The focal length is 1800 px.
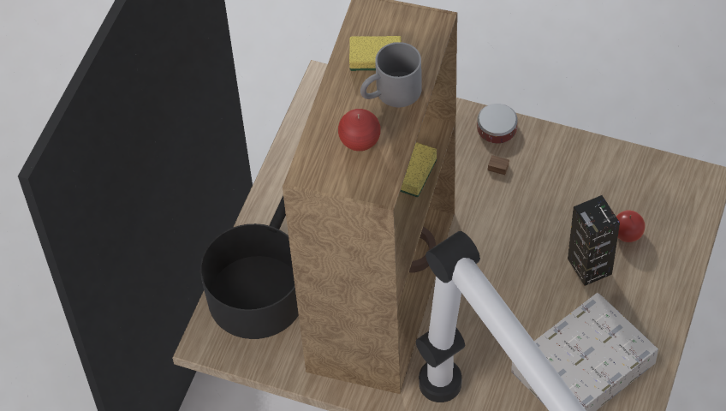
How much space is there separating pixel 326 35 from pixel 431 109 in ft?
5.359

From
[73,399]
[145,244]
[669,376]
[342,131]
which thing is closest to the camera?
[342,131]

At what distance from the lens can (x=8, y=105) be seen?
192.81 inches

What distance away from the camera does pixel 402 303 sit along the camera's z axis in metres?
3.567

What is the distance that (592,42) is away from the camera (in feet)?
16.238

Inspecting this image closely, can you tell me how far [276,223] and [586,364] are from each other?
666 millimetres

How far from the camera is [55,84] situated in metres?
4.933

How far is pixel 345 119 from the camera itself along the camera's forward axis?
2.963 m

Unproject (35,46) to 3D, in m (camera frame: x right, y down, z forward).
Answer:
(-0.913, -0.443, 5.010)

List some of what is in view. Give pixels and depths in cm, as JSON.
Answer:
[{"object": "mug", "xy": [395, 75], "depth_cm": 308.0}, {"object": "can", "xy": [496, 123], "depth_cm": 376.8}]

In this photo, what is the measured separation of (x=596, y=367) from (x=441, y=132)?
53.5 centimetres

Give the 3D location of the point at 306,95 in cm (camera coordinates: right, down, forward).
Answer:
(-12.1, -23.7, 387.1)

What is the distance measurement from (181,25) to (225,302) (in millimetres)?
572

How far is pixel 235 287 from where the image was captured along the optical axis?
3.603m

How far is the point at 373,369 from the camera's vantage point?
11.178 ft

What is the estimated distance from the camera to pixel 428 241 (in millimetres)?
3621

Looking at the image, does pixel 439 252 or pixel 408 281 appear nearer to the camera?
pixel 439 252

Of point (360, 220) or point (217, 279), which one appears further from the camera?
point (217, 279)
